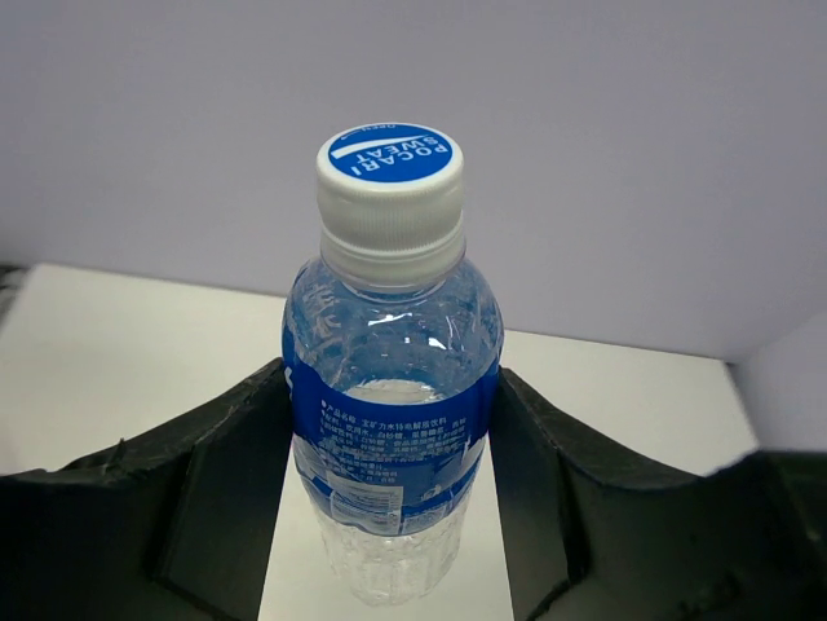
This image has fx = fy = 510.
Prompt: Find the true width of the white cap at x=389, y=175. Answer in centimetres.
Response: Approximately 2.9 centimetres.

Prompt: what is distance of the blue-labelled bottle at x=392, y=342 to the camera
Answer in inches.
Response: Approximately 4.5 inches.

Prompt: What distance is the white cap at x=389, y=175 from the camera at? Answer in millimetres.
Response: Approximately 97 millimetres.

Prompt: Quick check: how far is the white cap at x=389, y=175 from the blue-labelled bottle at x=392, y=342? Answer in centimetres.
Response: Approximately 3.8 centimetres.

